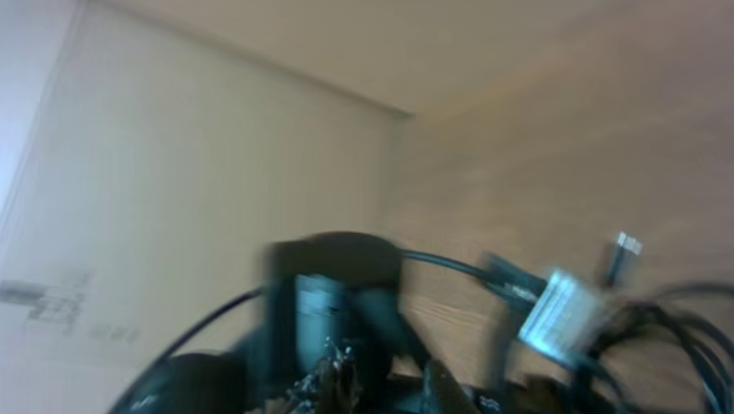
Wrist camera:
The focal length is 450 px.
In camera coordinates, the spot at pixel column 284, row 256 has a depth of 8 inches.
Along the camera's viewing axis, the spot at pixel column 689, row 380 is 13 inches out.
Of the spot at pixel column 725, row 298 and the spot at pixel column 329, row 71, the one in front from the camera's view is the spot at pixel column 725, row 298.
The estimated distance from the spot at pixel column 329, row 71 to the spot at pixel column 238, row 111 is 9 inches.
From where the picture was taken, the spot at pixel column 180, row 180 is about 35 inches away.
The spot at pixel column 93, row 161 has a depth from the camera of 33 inches.
